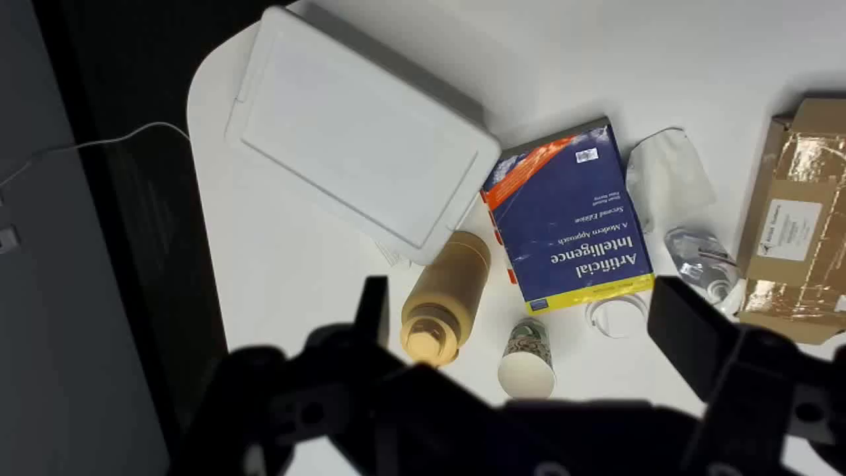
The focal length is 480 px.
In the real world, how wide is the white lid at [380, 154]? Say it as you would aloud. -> Two hundred millimetres
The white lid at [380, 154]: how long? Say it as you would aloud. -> Three hundred twenty-seven millimetres
